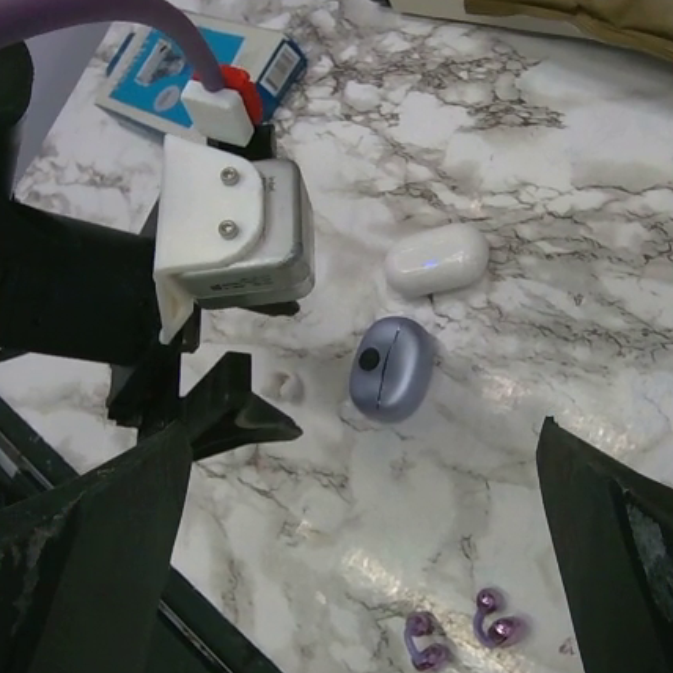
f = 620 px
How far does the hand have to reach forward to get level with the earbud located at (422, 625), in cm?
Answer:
2.3cm
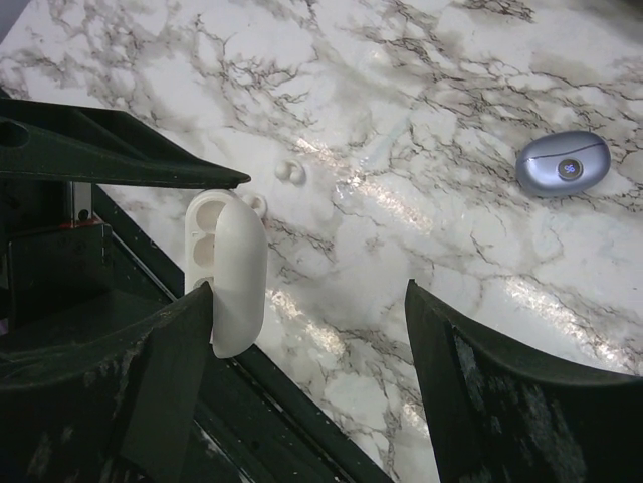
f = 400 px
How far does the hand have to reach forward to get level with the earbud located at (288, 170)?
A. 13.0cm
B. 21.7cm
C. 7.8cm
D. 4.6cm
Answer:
B
